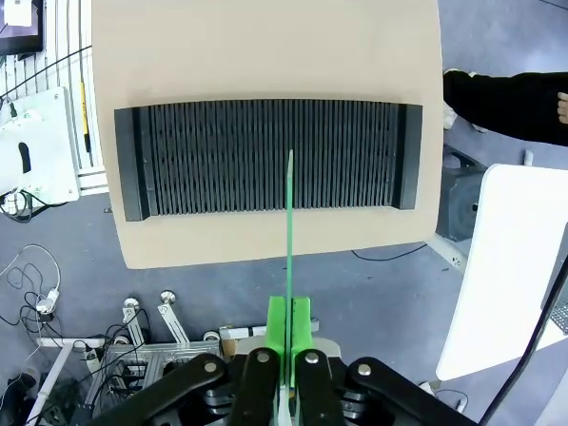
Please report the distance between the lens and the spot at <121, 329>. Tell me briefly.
Around 156 centimetres.
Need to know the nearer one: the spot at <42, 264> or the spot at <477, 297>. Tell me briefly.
The spot at <477, 297>, by the look of it.
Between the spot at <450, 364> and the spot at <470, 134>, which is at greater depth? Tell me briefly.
The more distant is the spot at <470, 134>.
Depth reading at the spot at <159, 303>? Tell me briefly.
159 centimetres from the camera.
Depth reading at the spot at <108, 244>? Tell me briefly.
146 centimetres, roughly.
